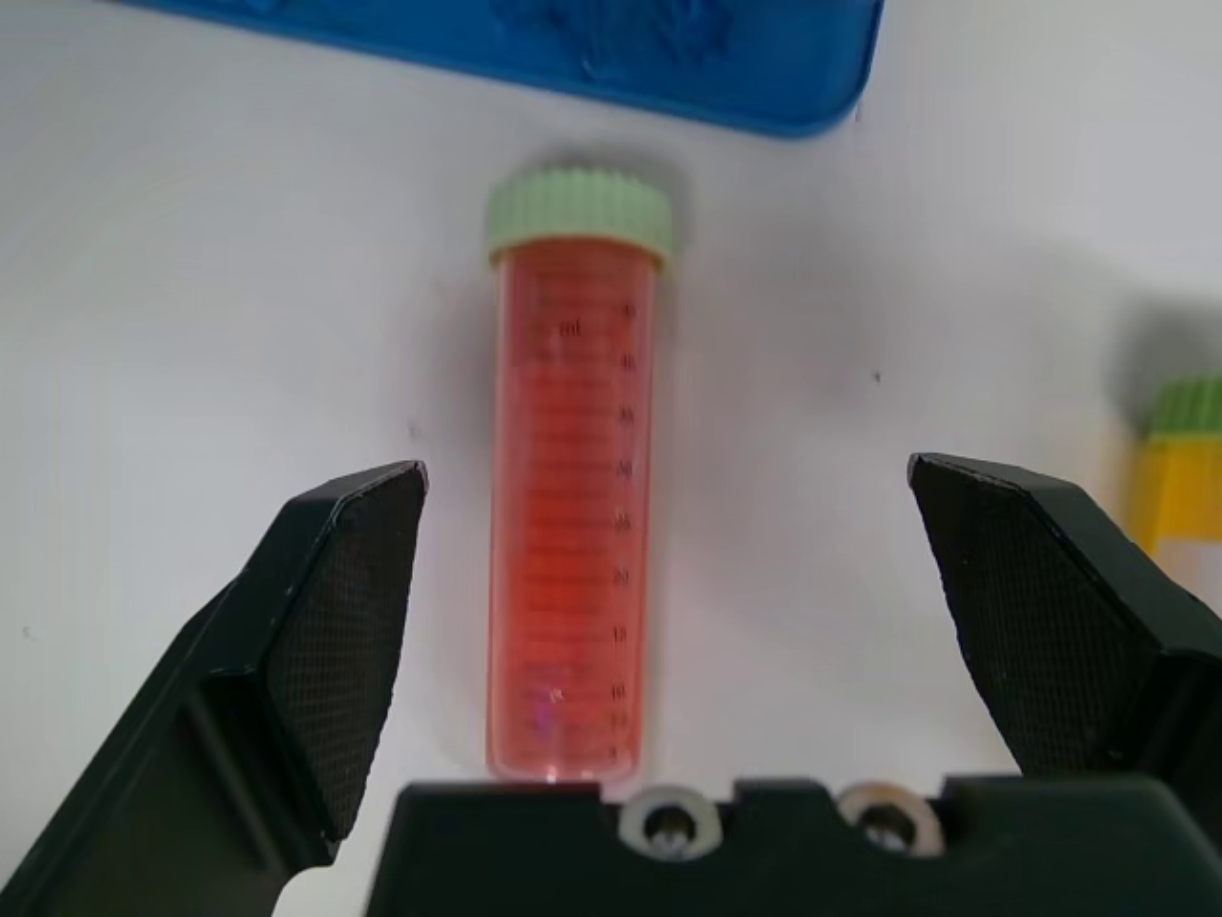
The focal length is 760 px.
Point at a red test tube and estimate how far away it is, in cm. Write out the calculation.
Pixel: (573, 516)
Edges: (493, 473), (650, 473)
Span in pixels = 650 - 493 = 157 px
True span ≈ 2.8 cm
Depth = focal length × true span / span in pixels = 760 × 2.8 / 157 = 13.6 cm
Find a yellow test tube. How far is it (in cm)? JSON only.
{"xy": [1184, 478], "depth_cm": 14.2}
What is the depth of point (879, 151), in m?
0.155
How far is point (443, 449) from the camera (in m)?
0.153
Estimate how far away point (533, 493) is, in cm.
13.3
